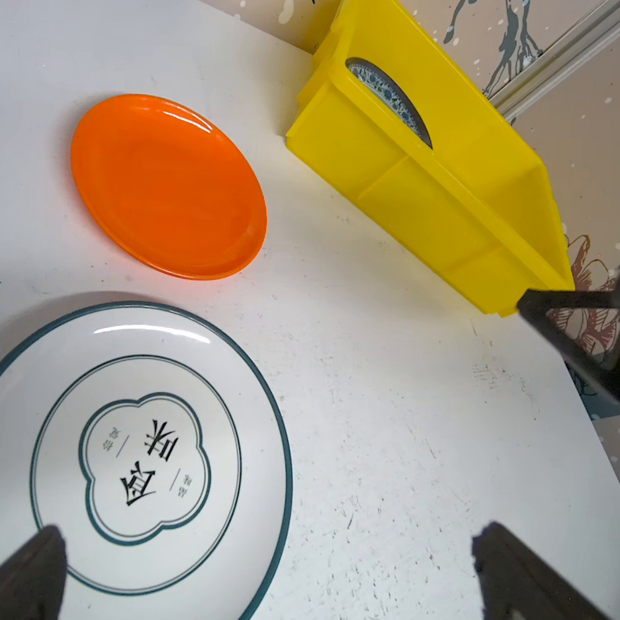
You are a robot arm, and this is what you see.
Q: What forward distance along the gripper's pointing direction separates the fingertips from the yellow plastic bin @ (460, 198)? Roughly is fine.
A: The yellow plastic bin @ (460, 198): 348 millimeters.
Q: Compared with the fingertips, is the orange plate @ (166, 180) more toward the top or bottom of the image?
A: The orange plate @ (166, 180) is closer to the top edge than the fingertips.
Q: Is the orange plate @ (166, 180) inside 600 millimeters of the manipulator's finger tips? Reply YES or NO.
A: YES.
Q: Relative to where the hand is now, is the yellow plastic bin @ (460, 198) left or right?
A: The answer is right.
